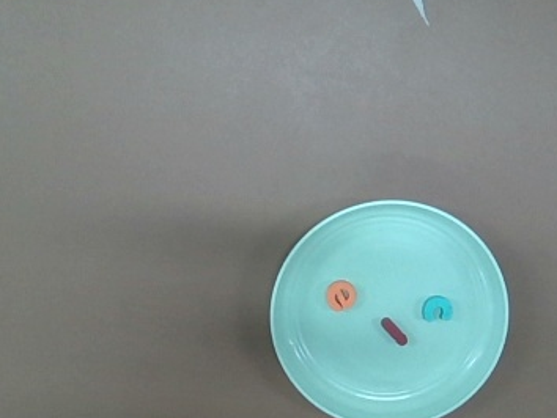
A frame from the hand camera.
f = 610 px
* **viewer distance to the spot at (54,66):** 51.9 cm
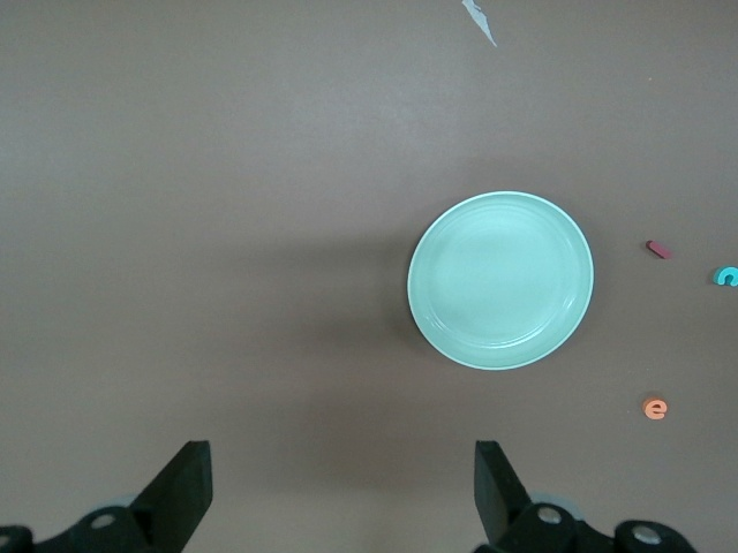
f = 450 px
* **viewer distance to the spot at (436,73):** 45.0 cm
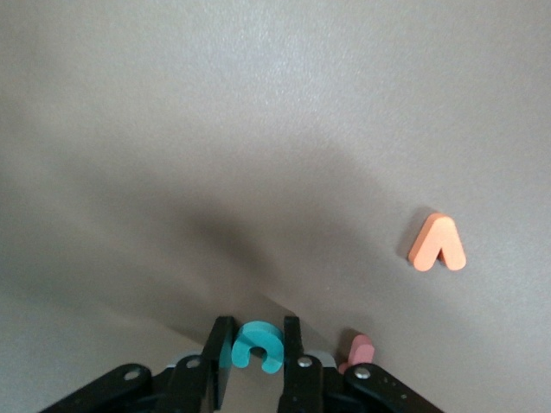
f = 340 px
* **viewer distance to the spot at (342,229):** 14.5 cm
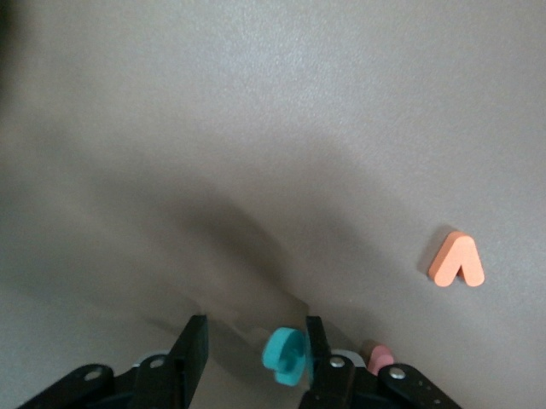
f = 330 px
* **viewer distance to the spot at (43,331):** 15.9 cm
